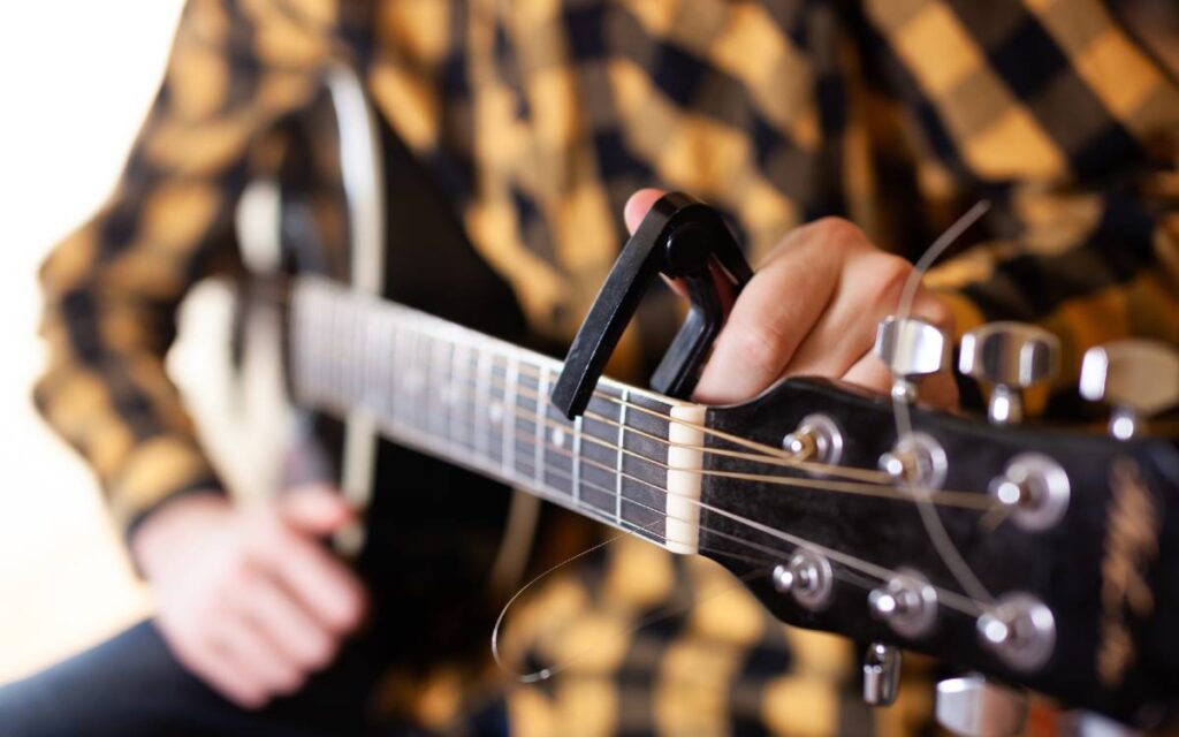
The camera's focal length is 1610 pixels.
How wide does the fretboard near <500, 411> measure? Answer in inches. -> 1.9 inches
Pick the farther one: the capo lever near <632, 275> or the fretboard near <500, 411>. -> the fretboard
The tuning peg near <1010, 363> — depth? Answer in inches. -> 16.3 inches
